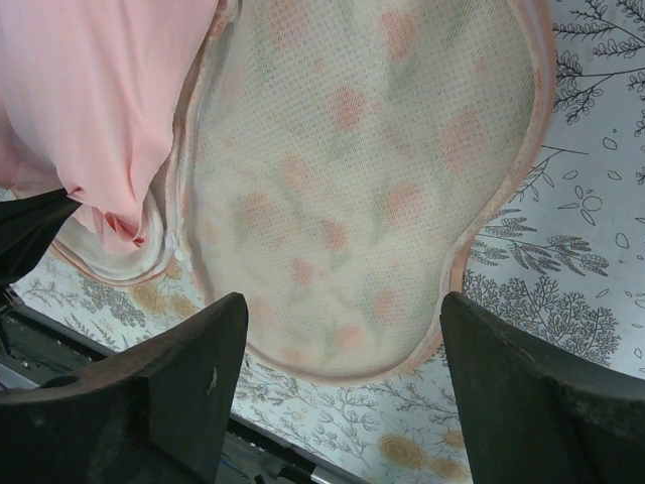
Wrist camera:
### which of pixel (221, 244) and pixel (474, 252) does the camera see from farther away
Pixel (221, 244).

### Compare pixel (412, 375) with pixel (429, 213): which one is closer to the camera?
Pixel (429, 213).

### How far are pixel (474, 252) and pixel (221, 244) from each other? Roughly is fine.
About 18 centimeters.

### Could you estimate how far pixel (154, 215) is from the camera? Roughly is fine.
About 31 centimeters.

### What distance is there between pixel (412, 375) and pixel (154, 215)? Roughly is fine.
About 21 centimeters.

### What depth does the camera see pixel (420, 63) at? Roughly is fine.
About 21 centimeters.

### Using depth, how far is pixel (364, 289) from pixel (420, 63)? Roughly is fine.
About 14 centimeters.

